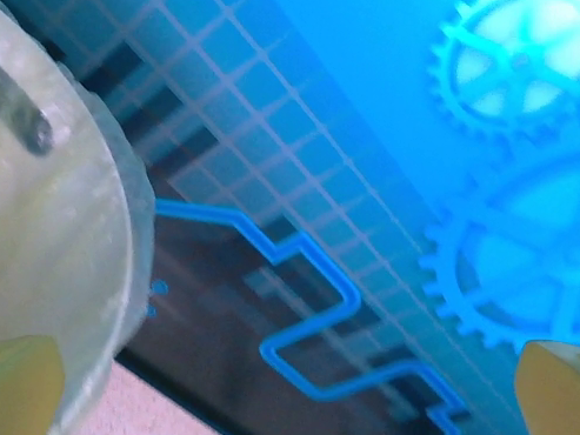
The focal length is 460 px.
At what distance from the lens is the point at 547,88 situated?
1.093ft

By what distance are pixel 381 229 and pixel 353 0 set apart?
201 mm

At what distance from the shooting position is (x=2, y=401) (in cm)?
7.7

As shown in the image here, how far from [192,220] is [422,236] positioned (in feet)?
0.70

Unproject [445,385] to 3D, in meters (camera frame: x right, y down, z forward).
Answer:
(0.184, 0.198, 0.555)

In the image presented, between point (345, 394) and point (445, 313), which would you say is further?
point (345, 394)

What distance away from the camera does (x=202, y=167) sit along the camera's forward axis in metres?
0.39

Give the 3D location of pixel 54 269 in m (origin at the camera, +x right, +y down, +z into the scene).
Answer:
(-0.130, 0.029, 0.251)

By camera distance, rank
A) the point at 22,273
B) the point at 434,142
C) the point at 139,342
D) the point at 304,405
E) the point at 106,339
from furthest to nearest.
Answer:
1. the point at 304,405
2. the point at 139,342
3. the point at 434,142
4. the point at 22,273
5. the point at 106,339

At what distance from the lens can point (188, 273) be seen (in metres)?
0.47

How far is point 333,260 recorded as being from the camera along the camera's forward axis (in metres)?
0.45

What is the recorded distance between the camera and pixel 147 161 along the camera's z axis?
39.3 cm

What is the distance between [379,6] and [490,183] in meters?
0.18

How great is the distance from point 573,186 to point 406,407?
34.6 centimetres

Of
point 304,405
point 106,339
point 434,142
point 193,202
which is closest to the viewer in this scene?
point 106,339

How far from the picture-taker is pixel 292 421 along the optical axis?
62.4 centimetres

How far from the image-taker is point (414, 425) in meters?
0.61

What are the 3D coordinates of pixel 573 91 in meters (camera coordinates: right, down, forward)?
(0.208, -0.093, 0.333)

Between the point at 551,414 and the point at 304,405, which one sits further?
the point at 304,405

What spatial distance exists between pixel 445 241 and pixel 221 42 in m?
0.26

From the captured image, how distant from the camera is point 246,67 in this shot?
1.108 feet

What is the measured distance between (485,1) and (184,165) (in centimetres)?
26.1

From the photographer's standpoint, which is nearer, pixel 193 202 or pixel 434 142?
pixel 434 142
